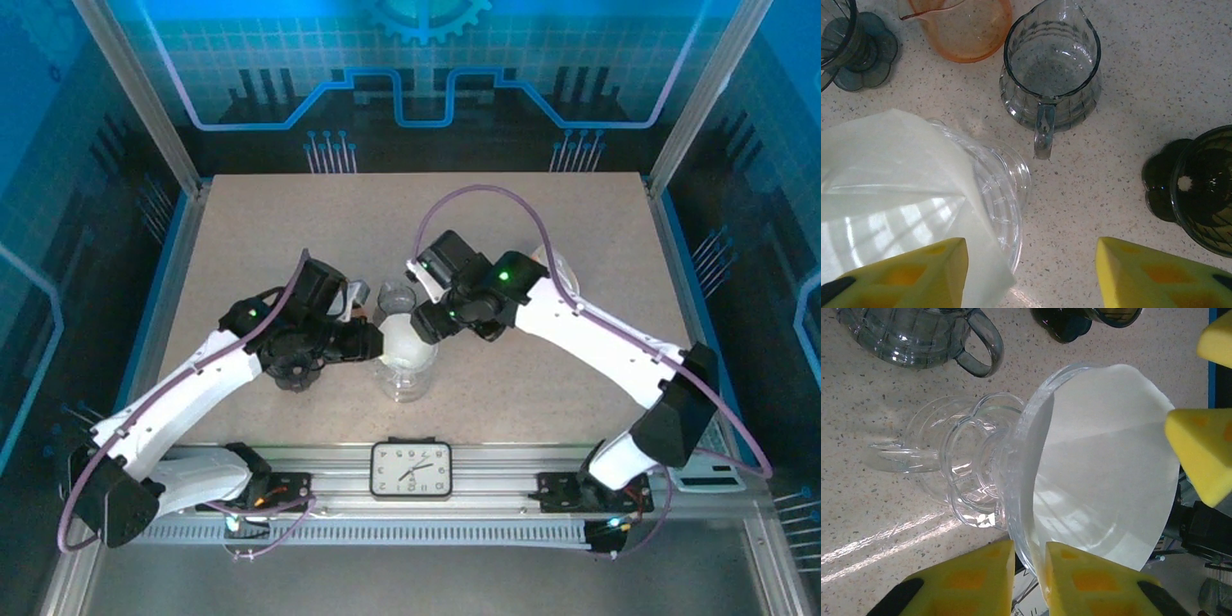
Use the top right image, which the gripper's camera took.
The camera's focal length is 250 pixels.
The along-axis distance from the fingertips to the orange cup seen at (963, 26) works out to 27.1 cm.
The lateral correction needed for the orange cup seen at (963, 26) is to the left.
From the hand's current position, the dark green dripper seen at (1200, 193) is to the right.
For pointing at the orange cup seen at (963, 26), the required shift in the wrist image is up.
